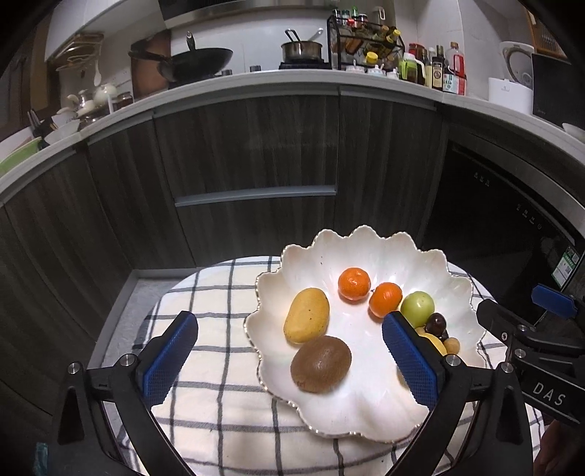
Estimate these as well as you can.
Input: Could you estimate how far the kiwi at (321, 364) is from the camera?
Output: Roughly 18.8 centimetres.
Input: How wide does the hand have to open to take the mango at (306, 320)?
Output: Roughly 5.0 centimetres.
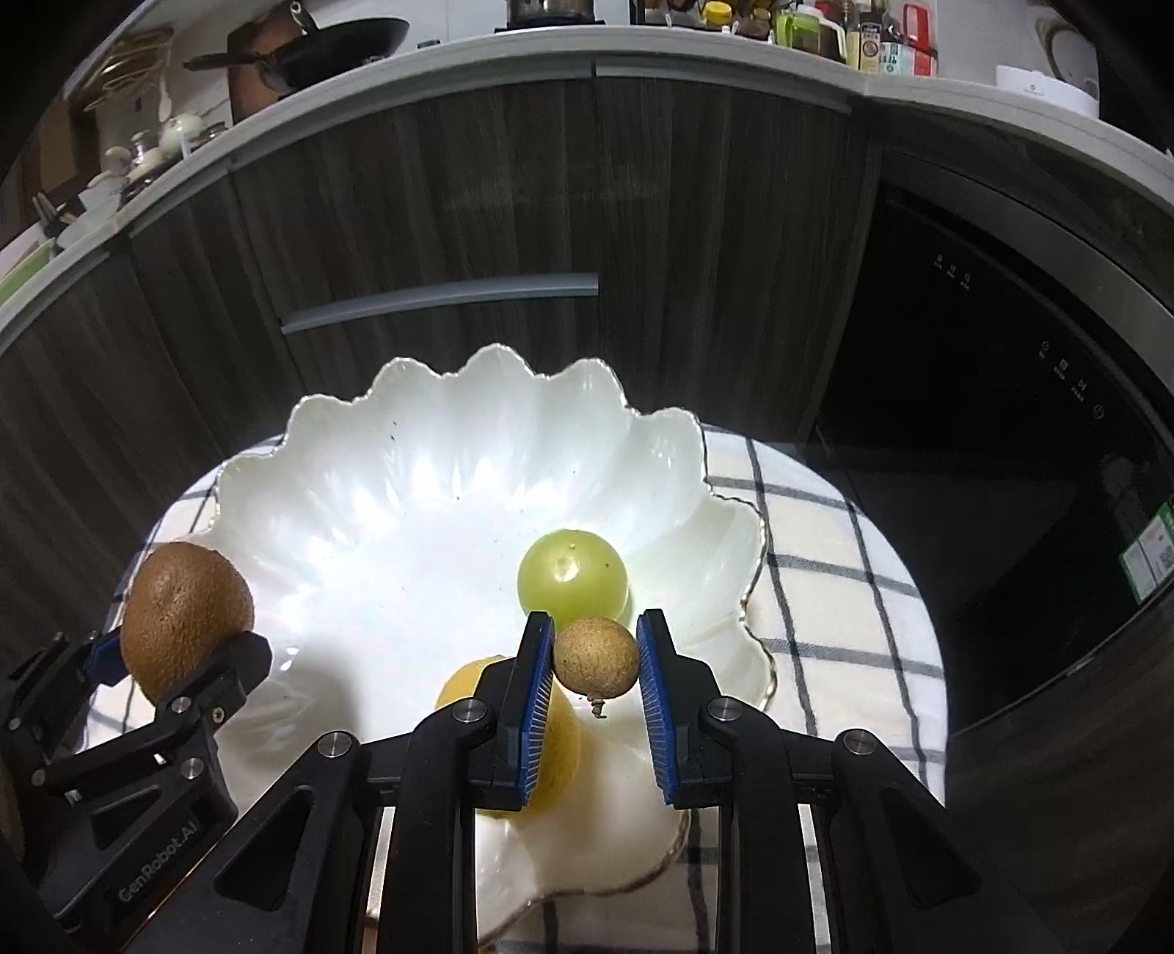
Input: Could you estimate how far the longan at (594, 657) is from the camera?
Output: Roughly 10.5 centimetres.
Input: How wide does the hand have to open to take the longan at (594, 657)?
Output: Roughly 2.1 centimetres.
